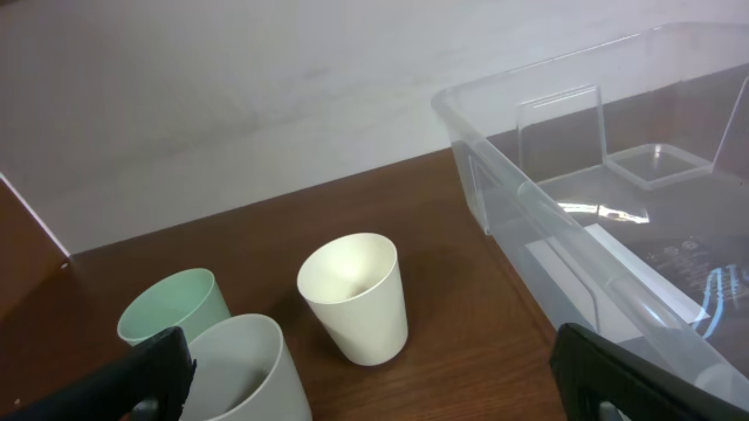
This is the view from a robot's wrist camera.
In this image, is the white plastic cup at (x=349, y=287) narrower than 3 cm? (Y/N) -> N
Guess the length of the white plastic cup at (x=349, y=287). Answer in a sentence. -> I'd say 10.0 cm.
Say the depth of the white plastic cup at (x=349, y=287). Tell me briefly. -> Depth: 32.9 cm.
